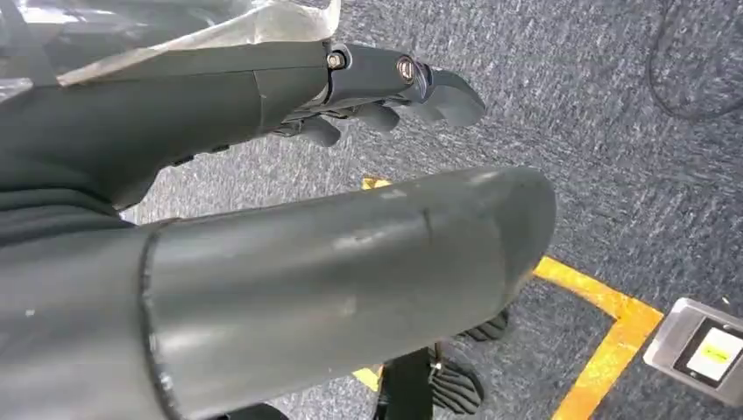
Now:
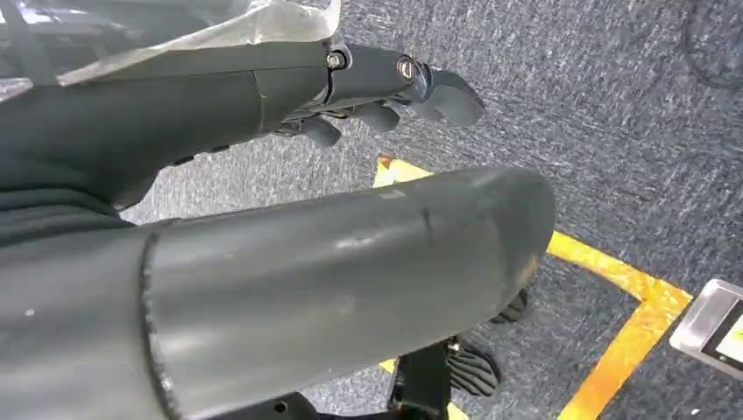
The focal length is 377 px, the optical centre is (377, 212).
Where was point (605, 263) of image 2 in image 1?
[582, 282]
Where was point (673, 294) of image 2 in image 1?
[645, 312]
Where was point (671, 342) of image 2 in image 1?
[645, 359]
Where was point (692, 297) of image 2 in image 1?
[663, 315]
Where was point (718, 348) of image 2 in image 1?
[689, 364]
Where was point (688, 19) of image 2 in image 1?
[650, 55]
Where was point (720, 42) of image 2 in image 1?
[680, 77]
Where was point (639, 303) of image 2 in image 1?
[614, 321]
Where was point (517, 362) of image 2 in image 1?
[499, 380]
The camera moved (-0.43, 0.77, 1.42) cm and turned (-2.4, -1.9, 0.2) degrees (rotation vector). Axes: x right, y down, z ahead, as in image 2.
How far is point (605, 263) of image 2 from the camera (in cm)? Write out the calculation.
Match in image 1: (582, 282)
Lens distortion: small
Without the rotation = (582, 282) rotated by (2.4, 1.9, -0.2) degrees = (597, 266)
Parallax in x = 597 - 605 = -8 px, too small to triangulate
Depth by eye ≈ 56.1 cm
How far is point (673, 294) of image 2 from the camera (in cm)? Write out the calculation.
Match in image 1: (645, 312)
Lens distortion: small
Without the rotation = (645, 312) rotated by (2.4, 1.9, -0.2) degrees = (662, 297)
Parallax in x = 662 - 673 = -11 px
Pixels from centre = 662 - 377 = 285 px
Depth = (focal length · move right - pixels from centre · move ahead) / parallax = (377 · (-0.43) - 285 · 1.42) / (-11) = (-162.11 - 404.7) / (-11) = -566.81 / (-11) = 51.5 cm
